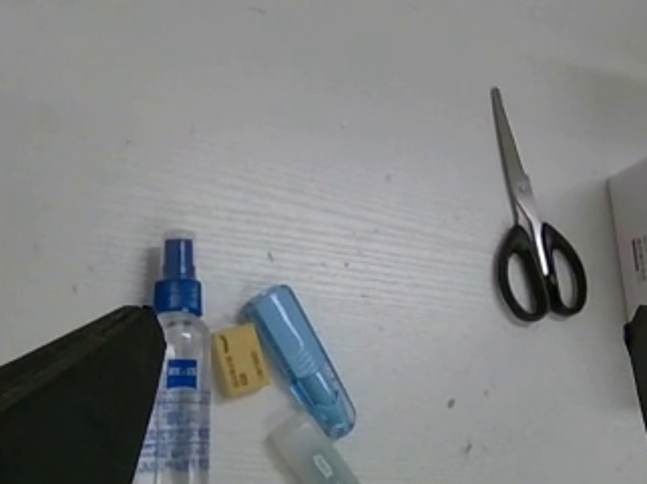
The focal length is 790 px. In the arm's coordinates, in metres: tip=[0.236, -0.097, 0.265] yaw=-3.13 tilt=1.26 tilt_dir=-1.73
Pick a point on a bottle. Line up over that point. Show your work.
Bottle: pixel (175, 444)
Going straight down, the gripper lands at: (175, 428)
Offset right in the image: about 0.001 m
Offset up in the image: about -0.007 m
Image right, in the arm's axes = (cos(yaw), sin(yaw)) = (cos(-3.13), sin(-3.13)) = (-1.000, -0.012)
Image up, in the arm's axes = (-sin(yaw), cos(yaw)) = (0.012, -1.000)
Move = offset right * image right + offset up * image up = 0.001 * (-1.000, -0.012) + (-0.007) * (0.012, -1.000) = (-0.001, 0.007) m
New position = tip + move = (0.236, -0.097) + (-0.001, 0.007) = (0.235, -0.090) m
Distance to move = sqrt((-0.001)^2 + 0.007^2) = 0.007 m
Lined up to begin with (within 0.02 m)? 0.007 < 0.02, so yes
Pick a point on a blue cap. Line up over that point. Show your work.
Blue cap: pixel (288, 336)
Going straight down, the gripper lands at: (175, 428)
Offset right in the image: about 0.054 m
Offset up in the image: about 0.048 m
Image right, in the arm's axes = (cos(yaw), sin(yaw)) = (cos(-3.13), sin(-3.13)) = (-1.000, -0.012)
Image up, in the arm's axes = (-sin(yaw), cos(yaw)) = (0.012, -1.000)
Move = offset right * image right + offset up * image up = 0.054 * (-1.000, -0.012) + 0.048 * (0.012, -1.000) = (-0.053, -0.049) m
New position = tip + move = (0.236, -0.097) + (-0.053, -0.049) = (0.183, -0.146) m
Distance to move = sqrt((-0.053)^2 + (-0.049)^2) = 0.072 m
Lined up to begin with (within 0.02 m)? 0.072 >= 0.02, so no
